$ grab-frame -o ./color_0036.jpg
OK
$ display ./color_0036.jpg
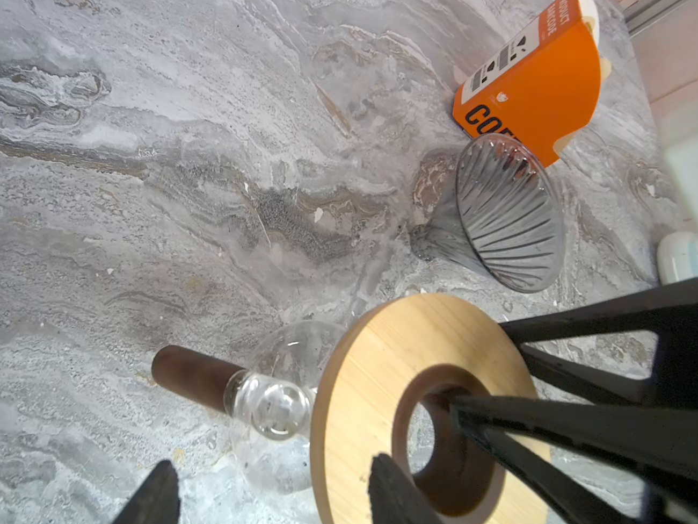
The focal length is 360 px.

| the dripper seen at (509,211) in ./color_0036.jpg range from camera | 32.8 cm |
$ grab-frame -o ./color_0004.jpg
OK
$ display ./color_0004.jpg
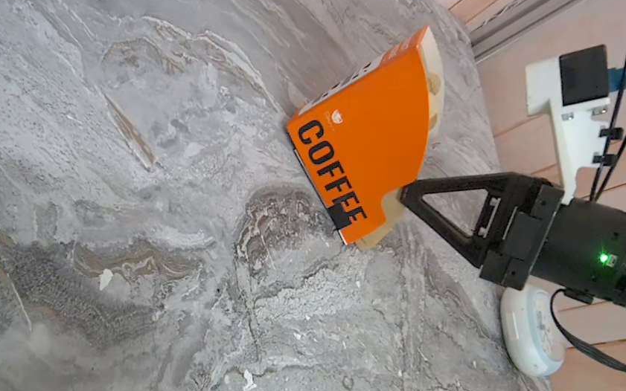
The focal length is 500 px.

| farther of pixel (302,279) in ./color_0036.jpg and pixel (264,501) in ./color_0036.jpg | pixel (302,279) in ./color_0036.jpg |
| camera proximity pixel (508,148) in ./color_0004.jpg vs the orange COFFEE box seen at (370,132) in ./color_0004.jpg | the orange COFFEE box seen at (370,132) in ./color_0004.jpg |
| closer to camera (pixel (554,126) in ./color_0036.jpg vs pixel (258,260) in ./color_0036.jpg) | pixel (258,260) in ./color_0036.jpg |
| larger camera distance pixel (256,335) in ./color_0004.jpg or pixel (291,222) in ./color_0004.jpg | pixel (291,222) in ./color_0004.jpg |
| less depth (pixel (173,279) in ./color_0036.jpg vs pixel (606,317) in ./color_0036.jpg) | pixel (606,317) in ./color_0036.jpg |
